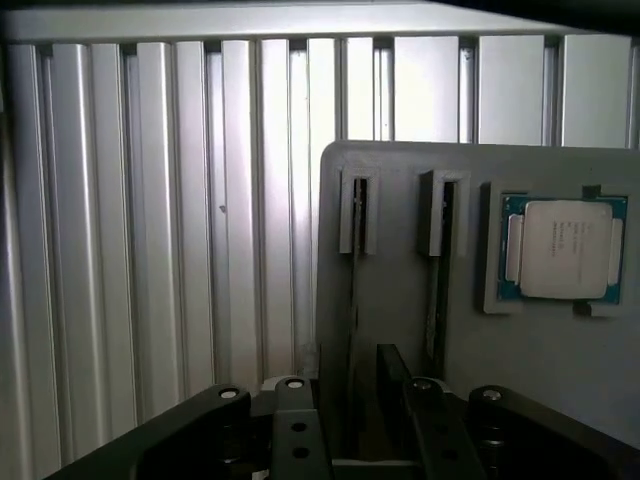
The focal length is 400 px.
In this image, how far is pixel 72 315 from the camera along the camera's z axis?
0.20m

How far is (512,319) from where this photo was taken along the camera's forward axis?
18.3cm

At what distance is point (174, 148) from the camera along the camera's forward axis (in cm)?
18.9

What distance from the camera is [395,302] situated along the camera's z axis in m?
0.18

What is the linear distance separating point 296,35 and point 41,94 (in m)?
0.13

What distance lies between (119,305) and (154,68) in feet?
0.38

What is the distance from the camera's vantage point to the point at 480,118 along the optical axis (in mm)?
184

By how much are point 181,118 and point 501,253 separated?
159mm

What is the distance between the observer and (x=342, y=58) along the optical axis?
18.5cm

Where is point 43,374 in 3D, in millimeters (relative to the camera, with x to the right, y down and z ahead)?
(-139, 66, 197)

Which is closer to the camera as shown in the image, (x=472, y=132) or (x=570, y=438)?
(x=570, y=438)

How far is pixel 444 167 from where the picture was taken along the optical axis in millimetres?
179

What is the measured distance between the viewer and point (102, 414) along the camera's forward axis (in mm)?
198

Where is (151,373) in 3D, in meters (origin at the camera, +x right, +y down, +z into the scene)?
(-0.084, 0.065, 0.196)

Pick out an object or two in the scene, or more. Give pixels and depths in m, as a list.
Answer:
- holder block [400,281]: 0.182 m
- green board [562,249]: 0.167 m

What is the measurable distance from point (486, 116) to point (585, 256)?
0.250 feet

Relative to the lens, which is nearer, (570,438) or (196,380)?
(570,438)

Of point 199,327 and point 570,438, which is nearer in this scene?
point 570,438
